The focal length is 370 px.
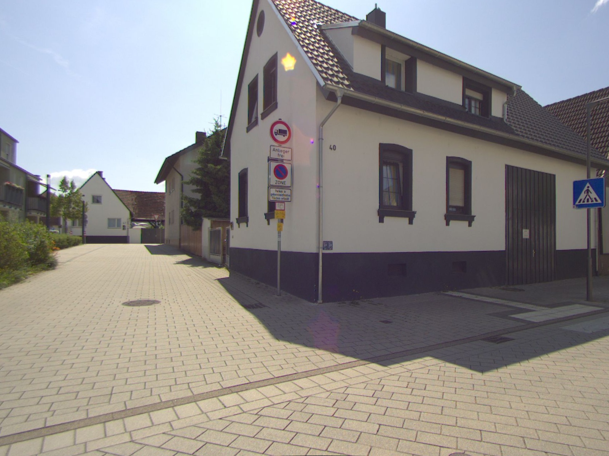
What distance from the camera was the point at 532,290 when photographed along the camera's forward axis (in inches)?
421

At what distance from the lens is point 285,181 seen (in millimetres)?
9562

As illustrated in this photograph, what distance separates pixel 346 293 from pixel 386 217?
2240 mm

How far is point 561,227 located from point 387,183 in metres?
9.13

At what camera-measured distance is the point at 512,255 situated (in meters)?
12.6

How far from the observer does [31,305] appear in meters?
7.95

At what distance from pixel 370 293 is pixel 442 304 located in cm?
170

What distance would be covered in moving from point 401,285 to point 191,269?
29.6 ft

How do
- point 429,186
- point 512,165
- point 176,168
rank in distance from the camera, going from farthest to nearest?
point 176,168
point 512,165
point 429,186

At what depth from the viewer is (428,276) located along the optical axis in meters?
10.4

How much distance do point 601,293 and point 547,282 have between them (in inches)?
101

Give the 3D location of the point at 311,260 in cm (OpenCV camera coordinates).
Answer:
(18, 71, 852)

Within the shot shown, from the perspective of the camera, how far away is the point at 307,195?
8.78 m

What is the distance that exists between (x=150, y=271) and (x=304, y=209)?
309 inches

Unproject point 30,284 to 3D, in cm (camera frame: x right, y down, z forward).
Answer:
(-754, 149, 1073)

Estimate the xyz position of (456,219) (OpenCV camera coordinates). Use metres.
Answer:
(4.58, -0.26, 11.08)

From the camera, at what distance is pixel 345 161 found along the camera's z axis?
29.5 feet

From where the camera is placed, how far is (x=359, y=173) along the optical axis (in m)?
9.19

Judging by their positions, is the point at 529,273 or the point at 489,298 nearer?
the point at 489,298

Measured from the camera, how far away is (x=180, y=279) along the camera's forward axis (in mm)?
12192

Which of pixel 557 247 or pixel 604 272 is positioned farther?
pixel 604 272

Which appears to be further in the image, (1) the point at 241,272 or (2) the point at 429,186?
(1) the point at 241,272

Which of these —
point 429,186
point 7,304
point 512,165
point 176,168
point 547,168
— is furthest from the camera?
point 176,168
